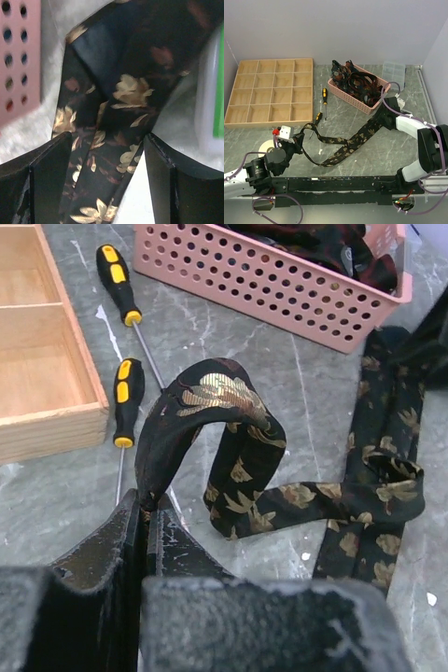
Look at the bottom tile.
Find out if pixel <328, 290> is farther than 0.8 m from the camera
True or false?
False
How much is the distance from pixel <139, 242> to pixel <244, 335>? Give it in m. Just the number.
0.148
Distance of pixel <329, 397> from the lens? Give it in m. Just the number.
0.432
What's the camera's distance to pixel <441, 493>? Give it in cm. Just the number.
40.8
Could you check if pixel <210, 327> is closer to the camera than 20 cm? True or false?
False
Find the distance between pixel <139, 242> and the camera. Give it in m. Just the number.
0.416
